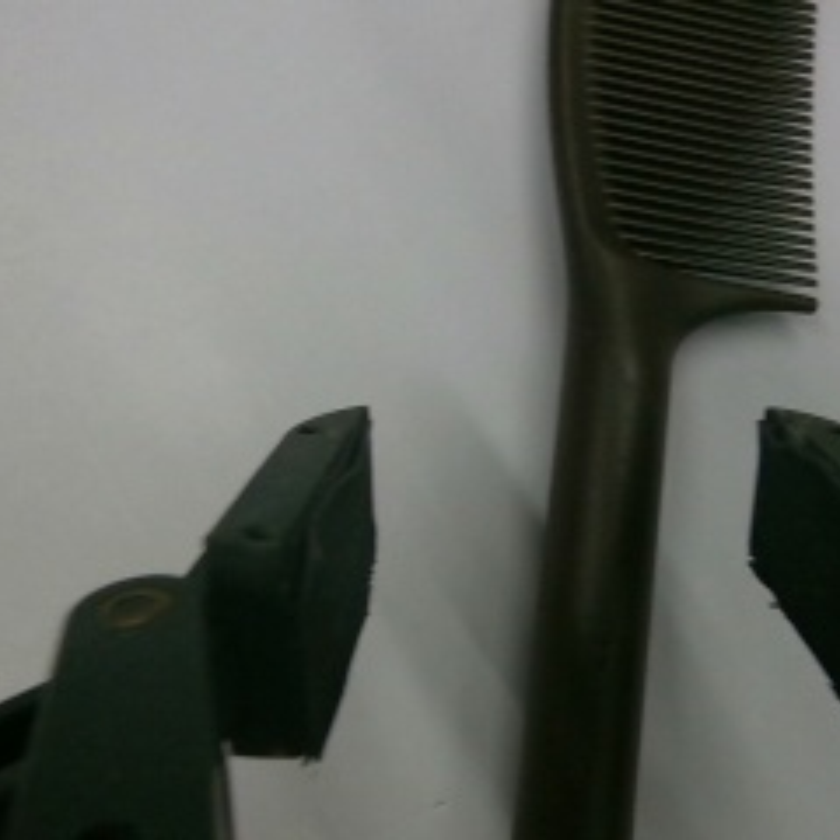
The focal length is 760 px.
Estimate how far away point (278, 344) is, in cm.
13.7
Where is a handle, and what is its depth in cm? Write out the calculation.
Position in the image: (582, 708)
Endpoints: (543, 571), (647, 581)
Size in the image = √((647 − 543)² + (581 − 571)²) = 104 px
Actual size ≈ 1.7 cm
Depth = focal length × actual size / size in the image = 760 × 1.7 / 104 = 12.4 cm
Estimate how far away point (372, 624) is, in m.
0.13
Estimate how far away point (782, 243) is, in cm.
13.8
